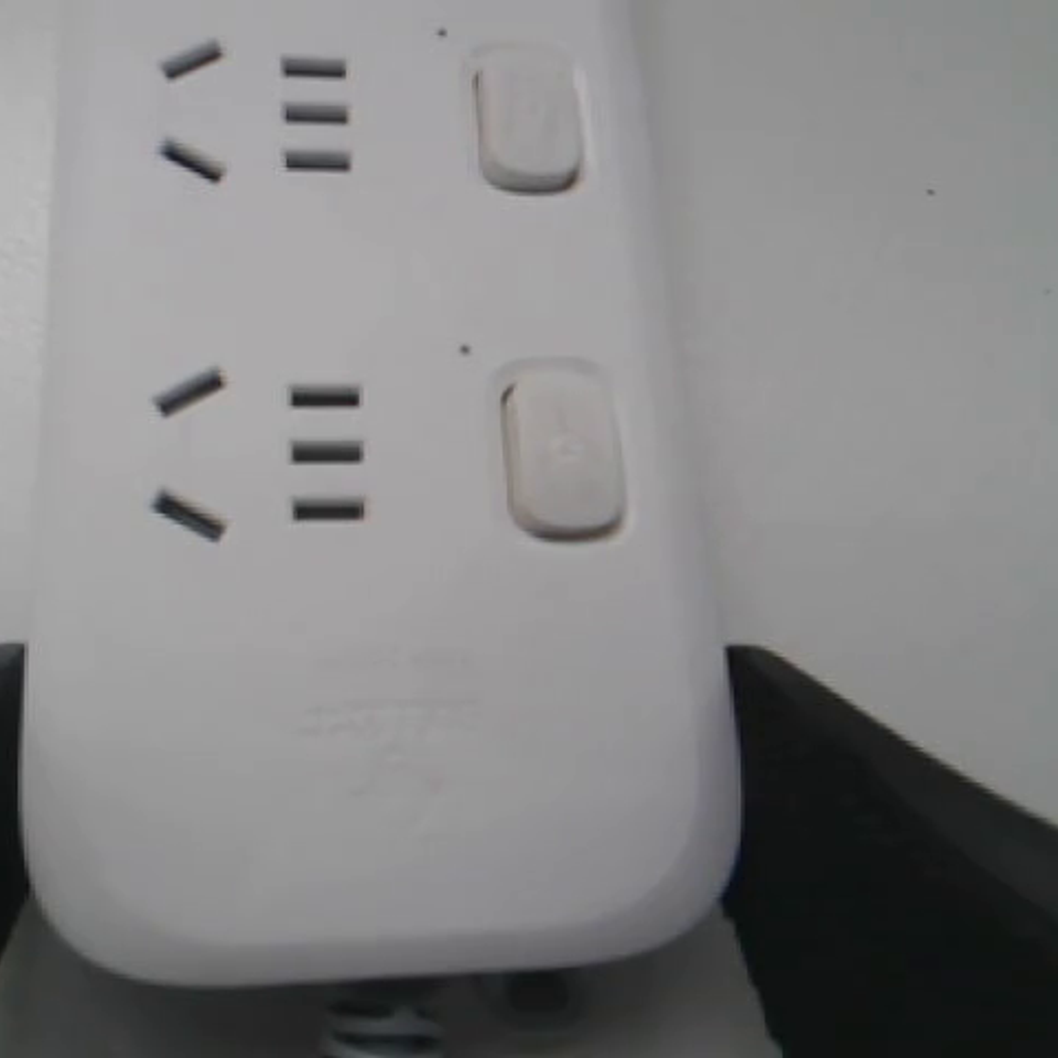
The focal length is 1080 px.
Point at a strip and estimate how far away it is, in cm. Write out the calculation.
Pixel: (378, 662)
Opposite edges: (42, 493), (695, 493)
Span in the image = 695 - 42 = 653 px
True span ≈ 6.8 cm
Depth = focal length · true span / span in the image = 1080 · 6.8 / 653 = 11.2 cm
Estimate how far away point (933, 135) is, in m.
0.172
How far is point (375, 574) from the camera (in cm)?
10.5
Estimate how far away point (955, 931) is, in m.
0.078
